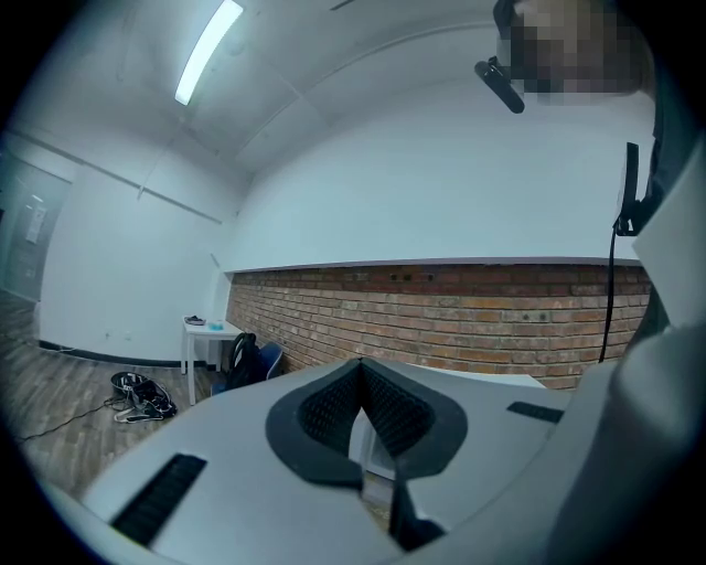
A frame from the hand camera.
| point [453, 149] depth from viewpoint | 71.5cm. |
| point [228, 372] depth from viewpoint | 90.0cm. |
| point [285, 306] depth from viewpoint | 130.2cm. |
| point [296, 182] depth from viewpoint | 144.1cm. |
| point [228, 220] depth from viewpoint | 205.2cm. |
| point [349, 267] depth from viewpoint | 106.0cm. |
